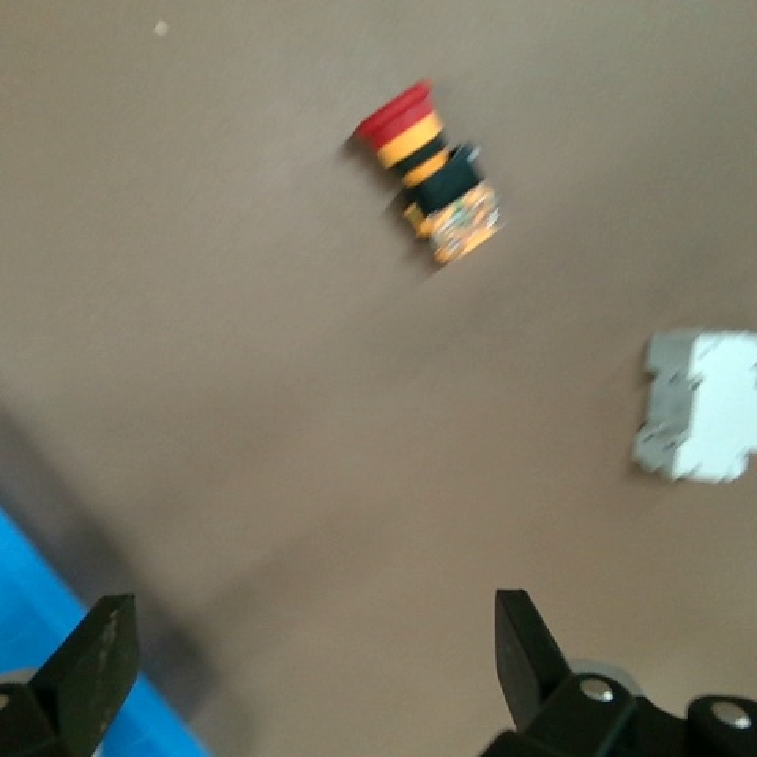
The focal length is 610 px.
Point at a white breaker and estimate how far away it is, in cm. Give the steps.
Position in the image: (715, 406)
Edges: (707, 481), (725, 330)
Size in pixels = √((725 − 707)² + (481 − 330)²) = 152 px
Real size ≈ 8.0 cm
Distance from the camera = focal length × real size ÷ size in pixels = 610 × 8.0 ÷ 152 = 32.1 cm
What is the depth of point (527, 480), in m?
0.343
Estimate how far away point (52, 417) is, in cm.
28.8
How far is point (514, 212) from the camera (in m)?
0.319
